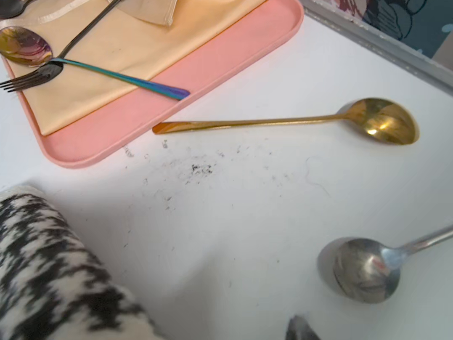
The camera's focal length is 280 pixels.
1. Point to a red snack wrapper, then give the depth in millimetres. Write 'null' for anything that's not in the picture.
null
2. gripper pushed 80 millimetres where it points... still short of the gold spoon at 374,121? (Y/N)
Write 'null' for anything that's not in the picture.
Y.
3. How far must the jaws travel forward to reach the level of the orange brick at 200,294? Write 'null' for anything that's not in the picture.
null
